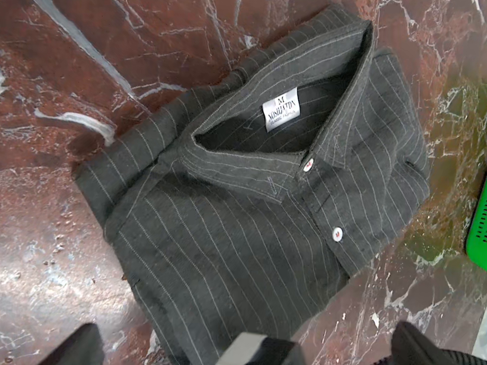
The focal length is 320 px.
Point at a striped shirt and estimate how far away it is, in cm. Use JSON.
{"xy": [237, 221], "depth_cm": 23.9}
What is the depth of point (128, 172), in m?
0.205
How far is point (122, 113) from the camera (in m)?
0.220
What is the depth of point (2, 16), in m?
0.178
